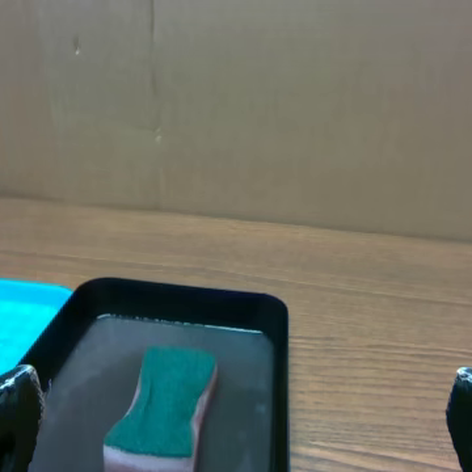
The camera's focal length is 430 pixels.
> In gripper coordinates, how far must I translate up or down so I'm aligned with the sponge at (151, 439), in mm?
down 151 mm
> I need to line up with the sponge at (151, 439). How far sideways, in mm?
left 56 mm
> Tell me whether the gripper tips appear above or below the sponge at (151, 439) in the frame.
above
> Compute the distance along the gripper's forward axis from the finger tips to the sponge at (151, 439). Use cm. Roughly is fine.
11 cm
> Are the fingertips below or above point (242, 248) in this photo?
below
